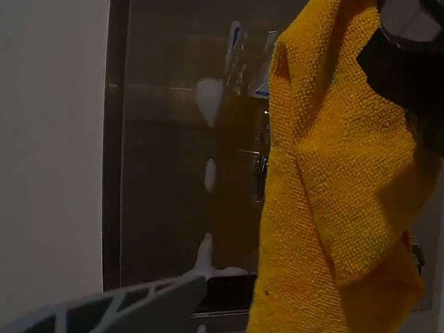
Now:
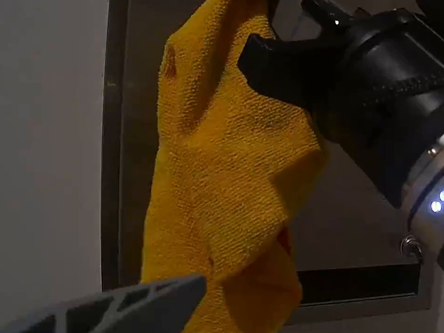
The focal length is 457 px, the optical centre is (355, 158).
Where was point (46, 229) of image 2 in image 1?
[47, 230]
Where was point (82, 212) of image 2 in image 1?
[82, 214]
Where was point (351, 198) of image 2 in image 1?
hidden
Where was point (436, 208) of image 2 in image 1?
moved
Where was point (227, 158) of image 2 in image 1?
moved
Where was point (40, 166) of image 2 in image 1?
[40, 167]
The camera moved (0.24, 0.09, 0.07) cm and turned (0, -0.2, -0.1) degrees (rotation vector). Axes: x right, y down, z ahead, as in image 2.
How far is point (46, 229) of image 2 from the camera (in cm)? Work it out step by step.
Match in image 1: (47, 230)
Lens distortion: too large to triangulate
Depth ≈ 37.7 cm
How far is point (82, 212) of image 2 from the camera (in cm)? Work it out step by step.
Match in image 1: (82, 214)
Lens distortion: too large to triangulate
Depth ≈ 38.6 cm
